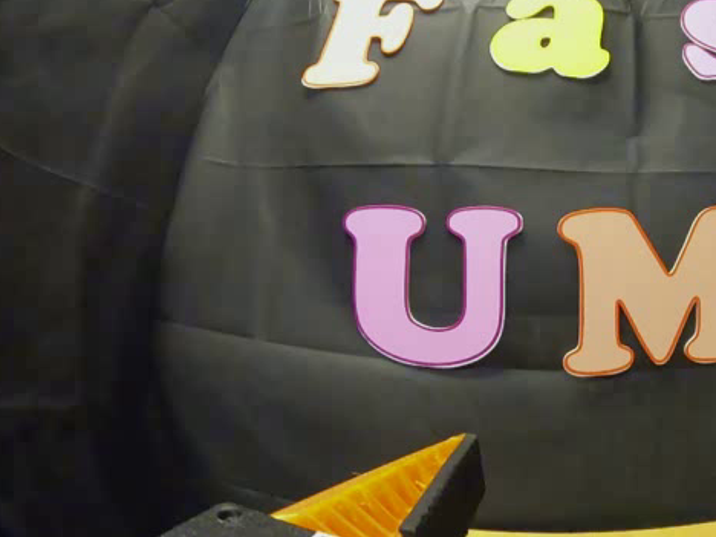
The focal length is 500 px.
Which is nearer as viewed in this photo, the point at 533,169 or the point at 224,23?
the point at 533,169

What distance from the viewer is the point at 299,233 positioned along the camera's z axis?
2.887ft

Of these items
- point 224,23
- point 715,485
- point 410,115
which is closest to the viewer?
point 715,485

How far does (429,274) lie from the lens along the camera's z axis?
775 millimetres

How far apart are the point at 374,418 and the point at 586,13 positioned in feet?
3.00

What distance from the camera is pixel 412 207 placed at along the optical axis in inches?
31.52

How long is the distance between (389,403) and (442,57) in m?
0.70

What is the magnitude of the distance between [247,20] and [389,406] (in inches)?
38.76

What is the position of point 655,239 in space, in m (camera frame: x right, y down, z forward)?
(0.440, -0.043, 0.623)

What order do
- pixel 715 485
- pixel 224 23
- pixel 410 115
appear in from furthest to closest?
1. pixel 224 23
2. pixel 410 115
3. pixel 715 485

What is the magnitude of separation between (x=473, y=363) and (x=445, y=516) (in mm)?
635

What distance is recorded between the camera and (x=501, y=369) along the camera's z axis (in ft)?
2.32

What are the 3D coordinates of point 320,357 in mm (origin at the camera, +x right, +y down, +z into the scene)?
(-74, 167, 826)

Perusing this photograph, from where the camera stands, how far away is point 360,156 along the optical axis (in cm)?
85.7

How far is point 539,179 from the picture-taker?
71.5 centimetres

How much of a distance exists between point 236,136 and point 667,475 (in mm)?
1043

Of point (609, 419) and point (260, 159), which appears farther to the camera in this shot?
point (260, 159)

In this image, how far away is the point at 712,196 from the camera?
58.7 centimetres

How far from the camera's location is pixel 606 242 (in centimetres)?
65.2

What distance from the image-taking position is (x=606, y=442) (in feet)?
2.08

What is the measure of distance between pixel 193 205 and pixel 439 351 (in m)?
0.59

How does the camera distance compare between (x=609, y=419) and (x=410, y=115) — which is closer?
(x=609, y=419)

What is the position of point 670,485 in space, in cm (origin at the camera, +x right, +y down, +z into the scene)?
(43.2, 42.1, 58.9)
